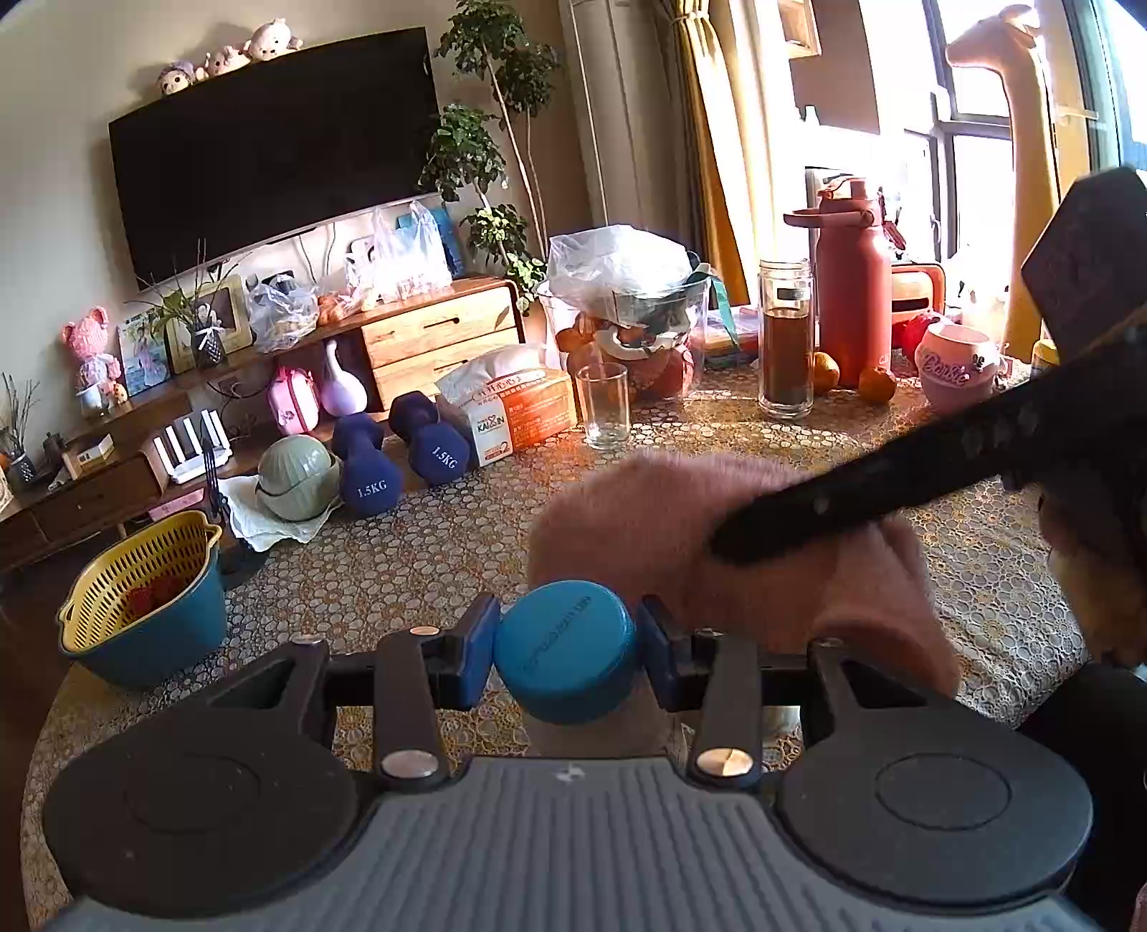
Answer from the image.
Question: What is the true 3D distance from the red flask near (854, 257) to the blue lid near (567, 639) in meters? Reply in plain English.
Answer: Approximately 0.604 m.

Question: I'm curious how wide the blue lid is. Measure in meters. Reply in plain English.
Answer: Somewhere near 0.032 m.

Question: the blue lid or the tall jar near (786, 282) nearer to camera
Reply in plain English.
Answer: The blue lid is closer.

